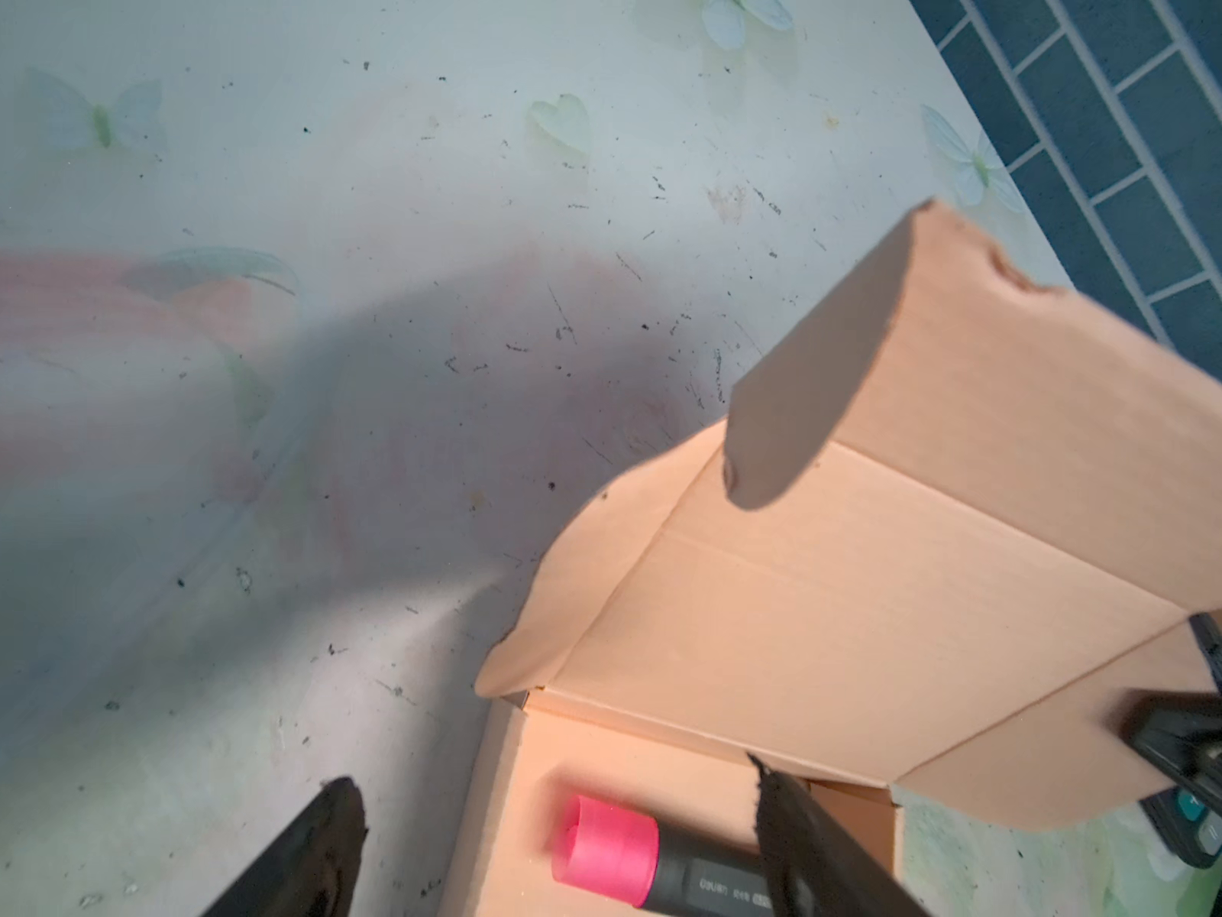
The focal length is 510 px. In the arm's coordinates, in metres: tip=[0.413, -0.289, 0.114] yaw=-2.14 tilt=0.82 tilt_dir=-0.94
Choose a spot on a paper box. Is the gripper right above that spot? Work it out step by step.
Paper box: at (893, 584)
Going straight down, the gripper lands at: (460, 717)
Error right in the image ≈ 0.084 m
Error up in the image ≈ 0.036 m
Image right, in the arm's axes = (cos(yaw), sin(yaw)) = (cos(-2.14), sin(-2.14)) = (-0.539, -0.842)
Image up, in the arm's axes = (-sin(yaw), cos(yaw)) = (0.842, -0.539)
Move = error right × image right + error up × image up = 0.084 × (-0.539, -0.842) + 0.036 × (0.842, -0.539) = (-0.015, -0.090) m
New position = tip + move = (0.413, -0.289) + (-0.015, -0.090) = (0.398, -0.379) m
Distance to move = √((-0.015)² + (-0.090)²) = 0.091 m
Lined up (within 0.02 m)? 0.091 ≥ 0.02, so no
